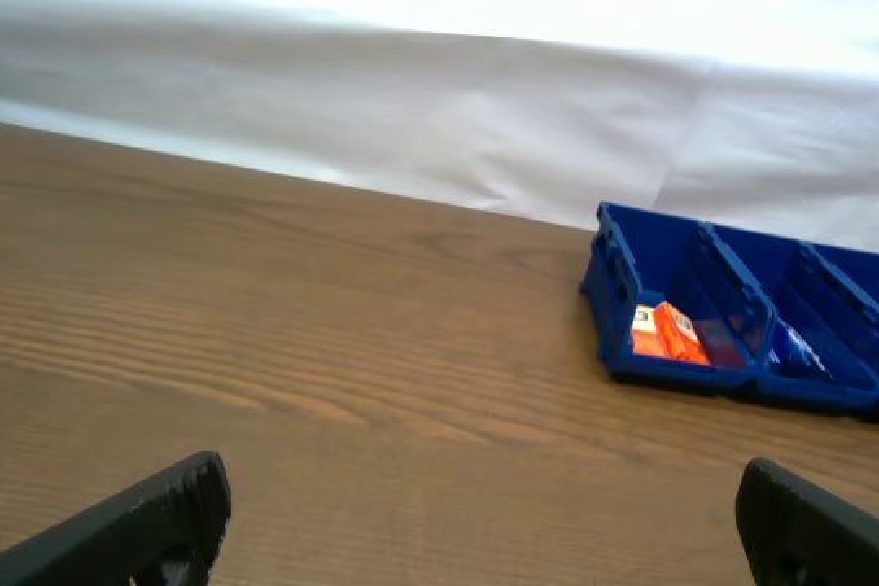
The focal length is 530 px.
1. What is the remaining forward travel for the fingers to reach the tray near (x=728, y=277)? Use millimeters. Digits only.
318
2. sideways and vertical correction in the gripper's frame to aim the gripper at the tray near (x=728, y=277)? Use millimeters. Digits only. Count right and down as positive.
[182, 99]
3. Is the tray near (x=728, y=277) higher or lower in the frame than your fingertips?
higher
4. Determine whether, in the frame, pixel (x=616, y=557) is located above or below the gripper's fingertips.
below
